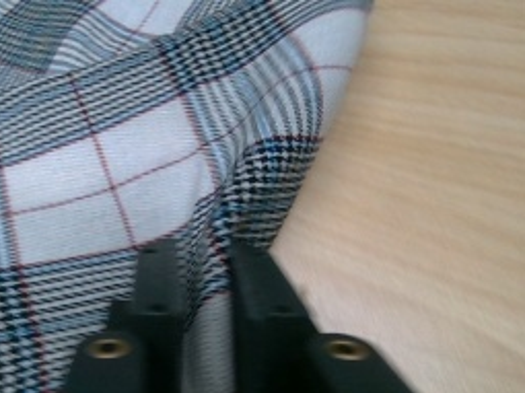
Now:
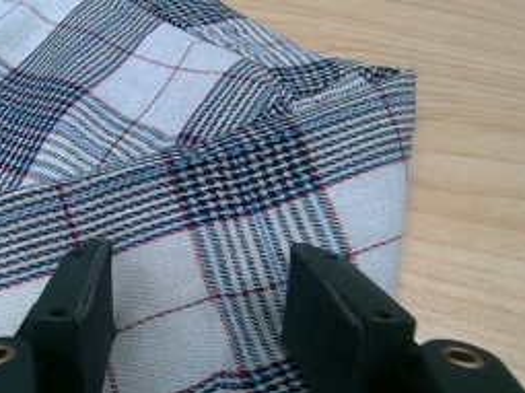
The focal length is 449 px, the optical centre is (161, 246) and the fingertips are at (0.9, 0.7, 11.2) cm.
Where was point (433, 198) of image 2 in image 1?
[401, 67]
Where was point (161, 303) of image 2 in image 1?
[163, 157]
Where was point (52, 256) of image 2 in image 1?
[68, 130]
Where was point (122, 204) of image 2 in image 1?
[123, 85]
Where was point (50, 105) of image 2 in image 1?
[63, 18]
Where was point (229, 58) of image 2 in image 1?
out of view
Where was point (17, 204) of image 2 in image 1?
[37, 91]
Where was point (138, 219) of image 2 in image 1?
[138, 95]
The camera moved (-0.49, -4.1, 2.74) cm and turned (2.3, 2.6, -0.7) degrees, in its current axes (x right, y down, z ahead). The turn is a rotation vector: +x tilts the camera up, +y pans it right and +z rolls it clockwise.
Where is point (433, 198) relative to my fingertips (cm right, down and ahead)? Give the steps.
Same point in image 1: (401, 67)
Lens distortion: small
With the camera's turn undone = (401, 67) rotated by (-2.3, -2.6, 0.7) degrees = (374, 94)
Disparity in y = 94 − 198 = -104 px
Pixels from centre = 94 − 246 = -152 px
Depth = (focal length × move down − pixels from centre × move ahead) / disparity = (449 × (-4.1) − (-152) × 2.74) / (-104) = (-1840.9 − (-416.48)) / (-104) = -1424.42 / (-104) = 13.7 cm
Right of the camera = (x − centre x) × depth / focal length = (433 − 161) × 13.7 / 449 = 8.3 cm
Down from the camera = (y − centre y) × depth / focal length = (198 − 246) × 13.7 / 449 = -1.5 cm
Offset = (right, down, depth) − fingertips = (8.3, -1.5, 13.7) − (0.9, 0.7, 11.2) = (7.4, -2.2, 2.5) cm
Between the fingers? no
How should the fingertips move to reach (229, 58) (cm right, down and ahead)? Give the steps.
Same point in image 1: out of view, so can't triangulate
Depth ≈ 16.9 cm
Right of the camera = (x − centre x) × depth / focal length = (229 − 161) × 16.9 / 449 = 2.6 cm
Down from the camera = (y − centre y) × depth / focal length = (58 − 246) × 16.9 / 449 = -7.1 cm
Offset = (right, down, depth) − fingertips = (2.6, -7.1, 16.9) − (0.9, 0.7, 11.2) = (1.7, -7.8, 5.7) cm
Between the fingers? no
